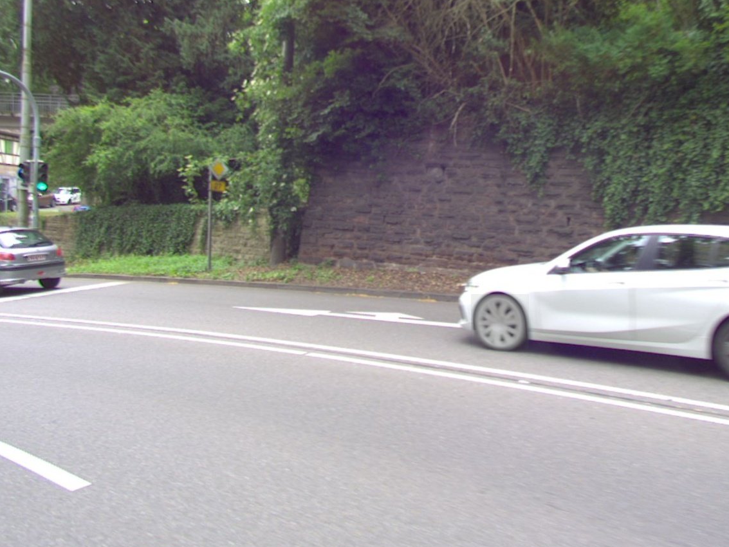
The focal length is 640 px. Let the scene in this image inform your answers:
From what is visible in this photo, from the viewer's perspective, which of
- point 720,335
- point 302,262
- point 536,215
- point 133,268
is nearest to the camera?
point 720,335

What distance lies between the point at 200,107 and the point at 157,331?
14771 millimetres

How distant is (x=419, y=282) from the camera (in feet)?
42.3

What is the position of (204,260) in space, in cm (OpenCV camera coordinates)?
(-418, -34, 1736)

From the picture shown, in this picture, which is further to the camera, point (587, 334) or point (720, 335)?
point (587, 334)

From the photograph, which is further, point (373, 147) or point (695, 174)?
point (373, 147)

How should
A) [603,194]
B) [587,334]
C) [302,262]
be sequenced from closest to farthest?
1. [587,334]
2. [603,194]
3. [302,262]

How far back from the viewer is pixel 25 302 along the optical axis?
1310 cm

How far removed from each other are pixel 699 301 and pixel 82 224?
67.7ft

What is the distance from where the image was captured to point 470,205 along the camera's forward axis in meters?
13.2

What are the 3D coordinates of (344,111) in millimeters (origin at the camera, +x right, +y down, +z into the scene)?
(-455, -3657, 14855)

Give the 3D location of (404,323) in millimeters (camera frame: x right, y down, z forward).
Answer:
(597, 709, 9428)

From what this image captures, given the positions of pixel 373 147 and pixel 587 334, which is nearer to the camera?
pixel 587 334

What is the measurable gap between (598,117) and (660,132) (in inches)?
48.6

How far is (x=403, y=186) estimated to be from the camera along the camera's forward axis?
46.8ft

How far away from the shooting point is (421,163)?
46.2 feet

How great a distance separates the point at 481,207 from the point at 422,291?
2.25m

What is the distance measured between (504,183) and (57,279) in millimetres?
9553

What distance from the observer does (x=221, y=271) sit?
1615cm

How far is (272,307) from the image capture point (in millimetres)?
11577

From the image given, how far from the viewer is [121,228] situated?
21019mm

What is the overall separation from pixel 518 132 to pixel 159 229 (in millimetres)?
11794

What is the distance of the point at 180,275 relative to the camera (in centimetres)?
1601
